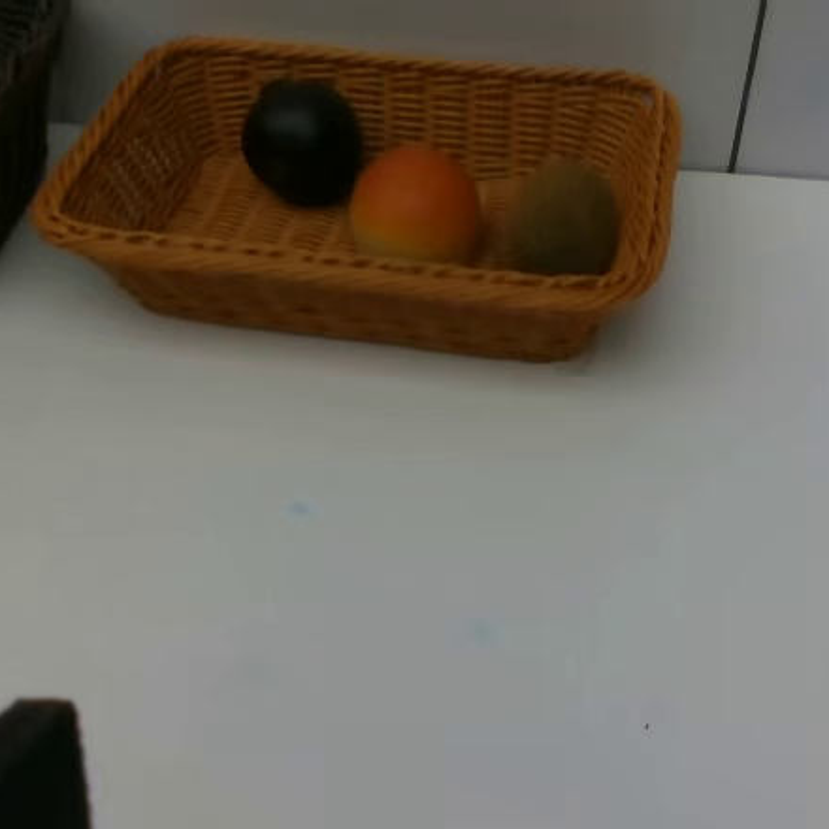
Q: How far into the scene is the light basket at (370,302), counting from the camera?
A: 52.5 centimeters
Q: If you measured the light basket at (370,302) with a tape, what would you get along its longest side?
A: 29.8 centimeters
